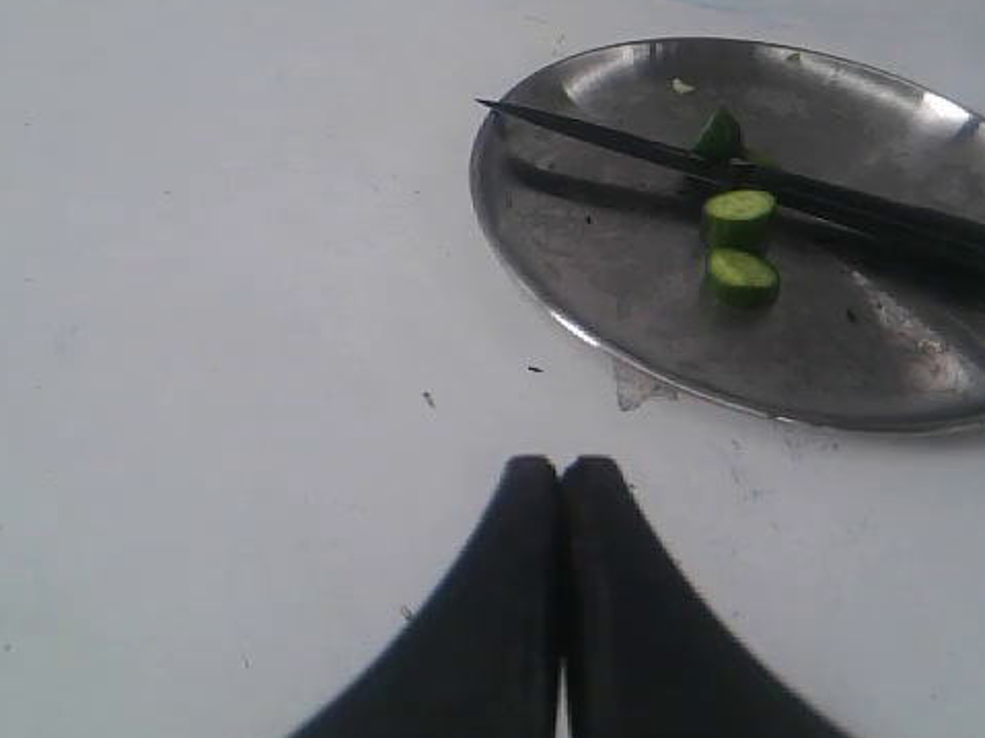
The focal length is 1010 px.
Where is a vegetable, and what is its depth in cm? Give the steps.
Location: (737, 218)
Edge pixels: (702, 215), (769, 223)
Size in the image = √((769 − 702)² + (223 − 215)²) = 67 px
True size ≈ 2.7 cm
Distance from the camera = focal length × true size ÷ size in the image = 1010 × 2.7 ÷ 67 = 40.7 cm
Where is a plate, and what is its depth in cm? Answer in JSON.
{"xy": [868, 346], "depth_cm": 37.8}
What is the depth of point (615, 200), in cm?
43.6
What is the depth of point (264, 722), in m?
0.25
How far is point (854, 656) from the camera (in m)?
0.28
